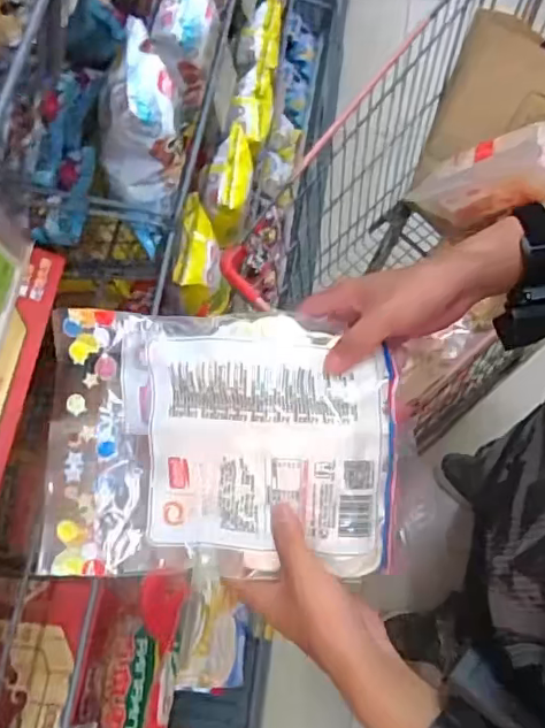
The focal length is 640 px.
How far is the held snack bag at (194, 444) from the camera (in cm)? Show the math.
Opposite edges: (47, 444), (395, 444)
Real size ≈ 25.9 cm
Size in the image = 395 − 47 = 348 px
Distance = focal length × real size ÷ size in the image = 640 × 25.9 ÷ 348 = 47.6 cm
